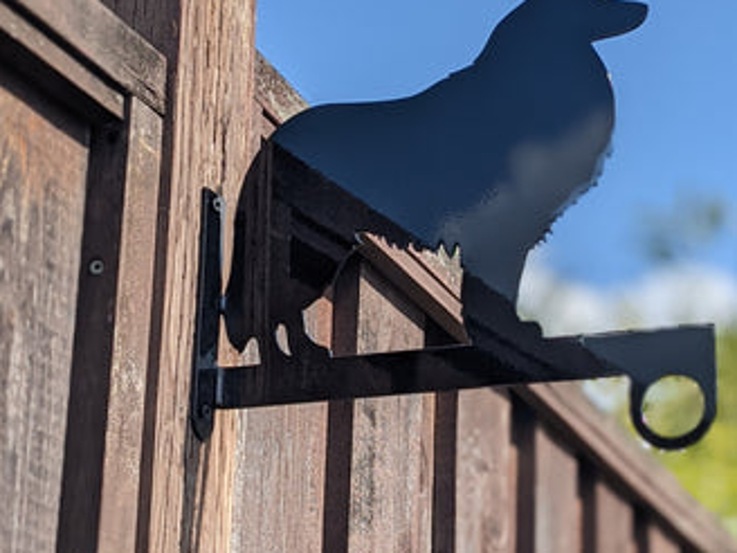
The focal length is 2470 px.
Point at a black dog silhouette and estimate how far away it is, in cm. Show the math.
Location: (459, 151)
Edges: (225, 309), (643, 16)
Apparent size = sqrt((643 - 225)**2 + (309 - 16)**2) = 510 px
True size ~ 27.7 cm
Distance = focal length * true size / apparent size = 2470 * 27.7 / 510 = 134.2 cm
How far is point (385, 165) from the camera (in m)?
1.348
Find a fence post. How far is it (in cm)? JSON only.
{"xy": [180, 542], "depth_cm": 124.6}
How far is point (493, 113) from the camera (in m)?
1.340
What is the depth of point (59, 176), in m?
1.209
